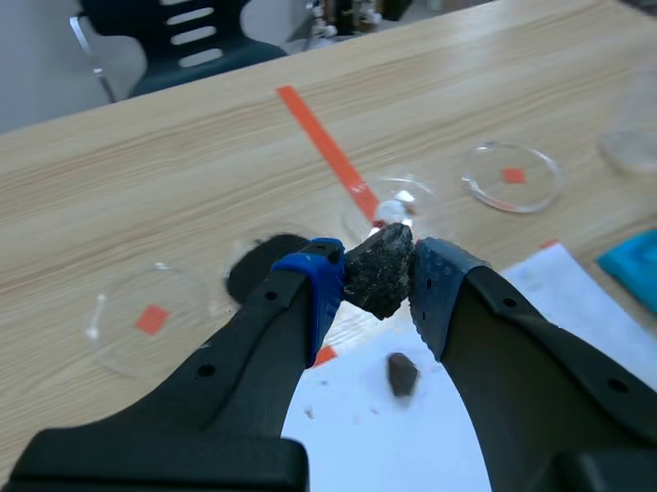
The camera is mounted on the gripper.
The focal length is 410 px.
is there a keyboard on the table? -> no
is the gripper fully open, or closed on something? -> closed on something
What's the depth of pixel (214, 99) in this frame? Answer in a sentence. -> The depth is 18.0 inches.
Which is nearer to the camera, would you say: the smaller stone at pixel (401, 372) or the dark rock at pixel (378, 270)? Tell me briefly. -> the dark rock
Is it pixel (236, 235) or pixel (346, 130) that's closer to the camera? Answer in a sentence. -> It's pixel (236, 235).
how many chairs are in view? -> There is one chair in view.
